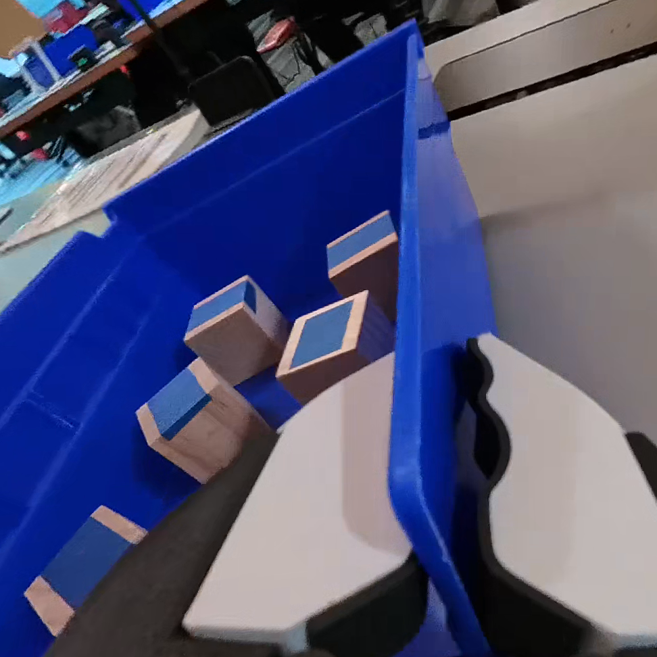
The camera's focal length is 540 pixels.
Q: hey which is further back, the surface at column 139, row 214 or the surface at column 3, row 17
A: The surface at column 3, row 17.
Q: hey which is further back, the surface at column 347, row 339 or the surface at column 559, row 247
A: The surface at column 559, row 247.
Q: hey which is further back, the surface at column 516, row 176 or the surface at column 157, row 116
A: The surface at column 157, row 116.
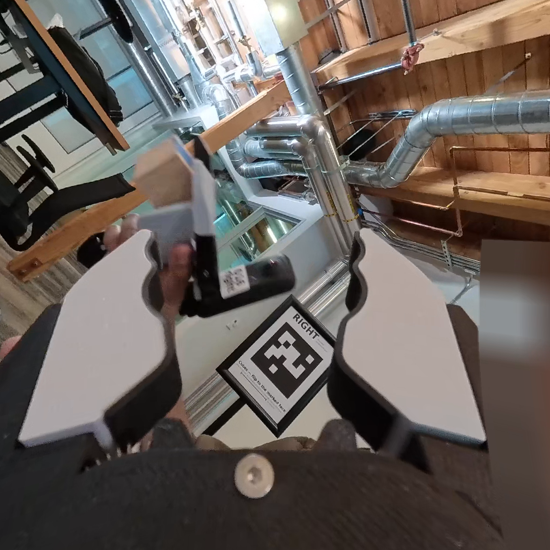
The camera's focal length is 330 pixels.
Q: hey which is further back, the surface at column 446, row 422 or the surface at column 203, row 252
A: The surface at column 203, row 252.
Q: hey which is further back, the surface at column 229, row 67 or the surface at column 198, row 189
A: The surface at column 229, row 67.
Q: hey which is further back, the surface at column 387, row 189 or the surface at column 47, row 386
A: The surface at column 387, row 189.
